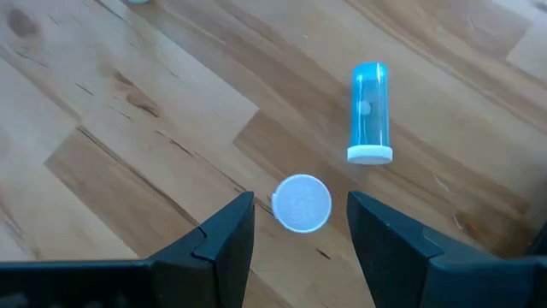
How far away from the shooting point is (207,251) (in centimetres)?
6.1

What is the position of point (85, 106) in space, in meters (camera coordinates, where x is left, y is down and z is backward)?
(0.149, -0.037, -0.212)

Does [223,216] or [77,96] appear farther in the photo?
[77,96]

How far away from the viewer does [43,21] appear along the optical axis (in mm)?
226

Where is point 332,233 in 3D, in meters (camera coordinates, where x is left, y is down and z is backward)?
(-0.036, 0.052, -0.183)

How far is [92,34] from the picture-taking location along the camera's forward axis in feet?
0.726

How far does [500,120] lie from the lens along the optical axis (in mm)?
185

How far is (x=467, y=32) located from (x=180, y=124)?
0.217m

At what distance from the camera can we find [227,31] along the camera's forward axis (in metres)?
0.212

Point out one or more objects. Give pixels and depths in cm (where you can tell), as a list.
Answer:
- blue bottle (370, 113): 17.0 cm
- upright white-capped bottle (301, 204)

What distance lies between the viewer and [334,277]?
0.585ft

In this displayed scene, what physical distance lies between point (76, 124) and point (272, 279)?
0.186 meters

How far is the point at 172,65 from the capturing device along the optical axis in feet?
0.694

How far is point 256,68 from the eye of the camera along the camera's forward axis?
0.674 feet

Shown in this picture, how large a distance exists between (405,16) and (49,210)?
299 mm

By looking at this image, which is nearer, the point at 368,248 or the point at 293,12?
the point at 368,248

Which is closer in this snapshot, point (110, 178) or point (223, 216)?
point (223, 216)
